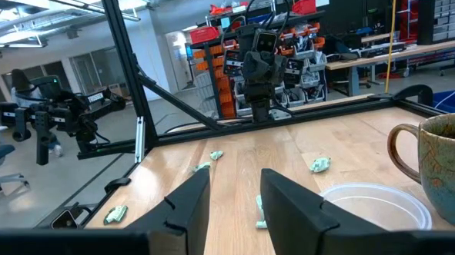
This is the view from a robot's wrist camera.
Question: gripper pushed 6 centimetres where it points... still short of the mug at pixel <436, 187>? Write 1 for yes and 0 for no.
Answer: 1

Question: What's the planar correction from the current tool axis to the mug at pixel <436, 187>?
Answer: Right by 235 millimetres, down by 91 millimetres

